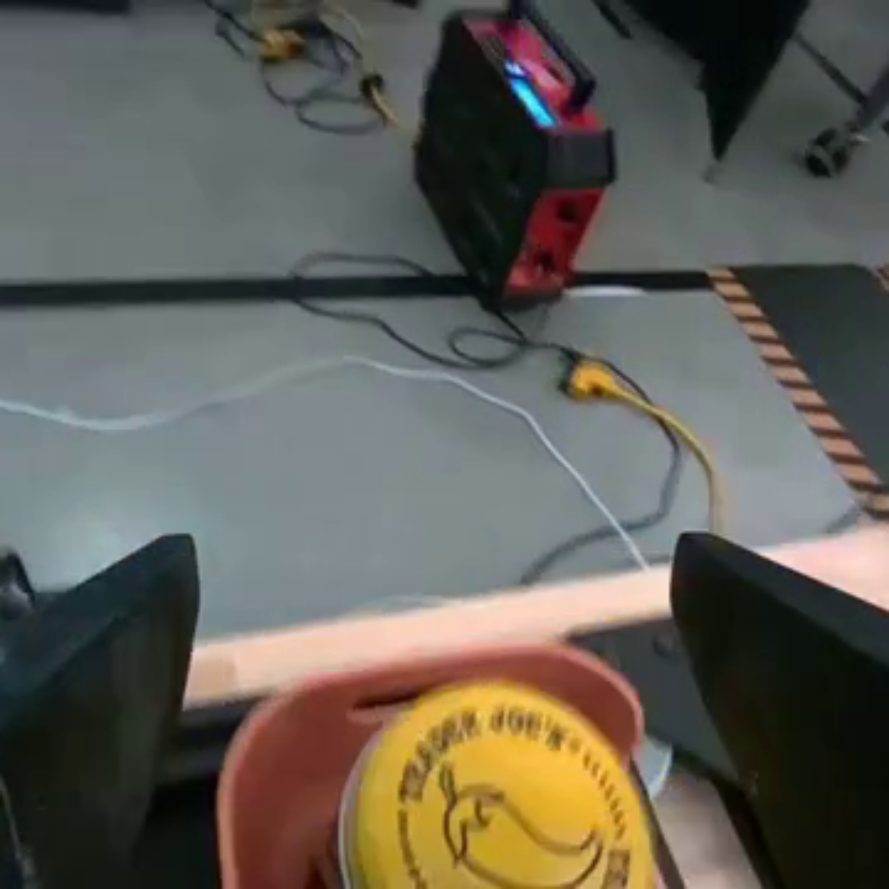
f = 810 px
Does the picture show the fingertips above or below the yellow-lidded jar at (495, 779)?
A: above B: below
A
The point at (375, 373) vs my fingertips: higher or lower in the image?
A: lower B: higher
B
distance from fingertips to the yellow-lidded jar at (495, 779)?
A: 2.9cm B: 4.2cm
B
